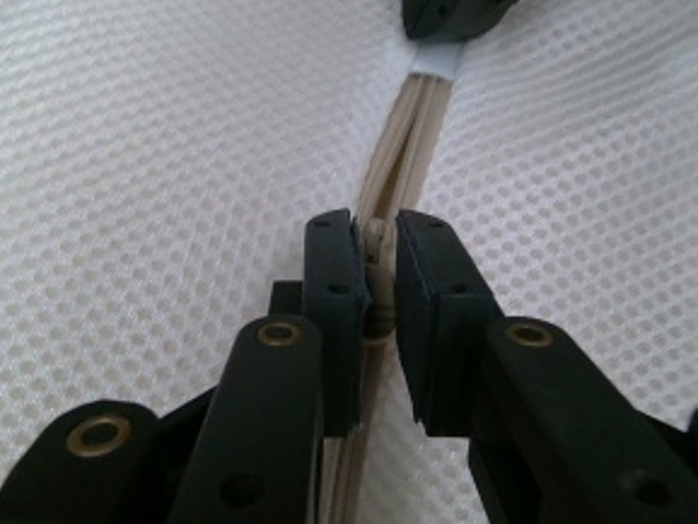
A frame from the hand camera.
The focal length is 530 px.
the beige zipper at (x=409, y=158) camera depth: 133 millimetres
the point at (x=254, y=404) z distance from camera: 60 millimetres
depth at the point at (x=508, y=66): 144 millimetres
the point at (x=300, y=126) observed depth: 132 millimetres
